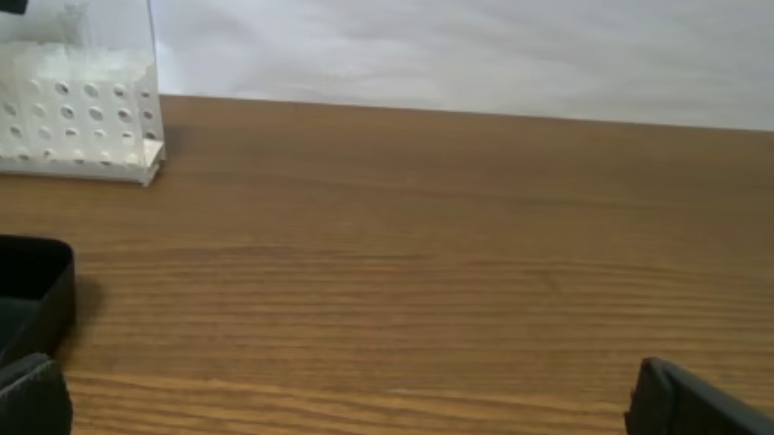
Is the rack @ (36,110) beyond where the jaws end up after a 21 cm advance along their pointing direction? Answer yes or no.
yes

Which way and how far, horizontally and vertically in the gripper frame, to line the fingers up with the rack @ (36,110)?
24.2 cm left and 6.4 cm down

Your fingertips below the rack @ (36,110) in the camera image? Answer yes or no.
yes

